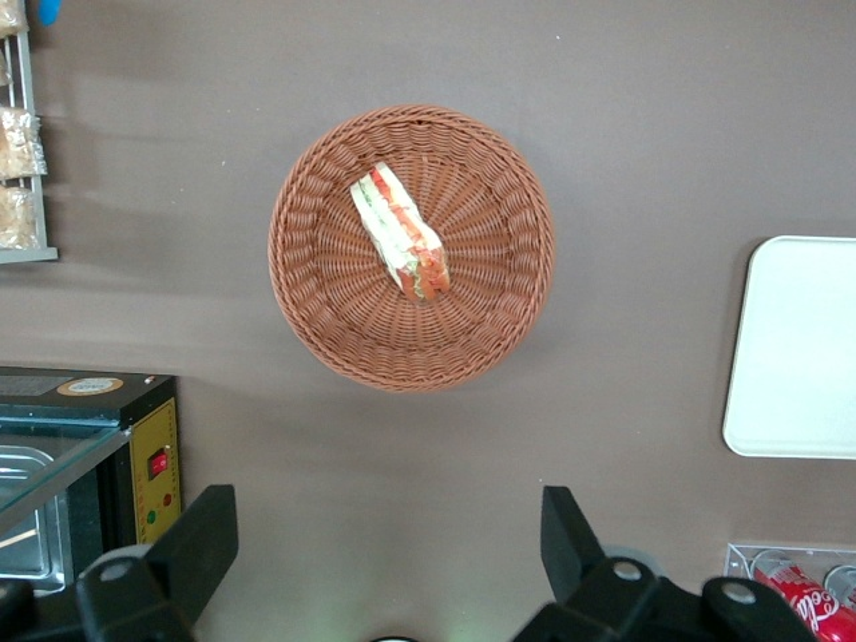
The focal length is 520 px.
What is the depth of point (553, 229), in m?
0.535
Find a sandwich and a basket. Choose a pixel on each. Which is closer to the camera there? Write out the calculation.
Sandwich: at (400, 232), depth ~ 47.9 cm
Basket: at (321, 321), depth ~ 57.3 cm
Depths: 47.9 < 57.3
Closer: sandwich
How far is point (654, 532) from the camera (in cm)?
66.7
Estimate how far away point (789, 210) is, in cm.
58.0
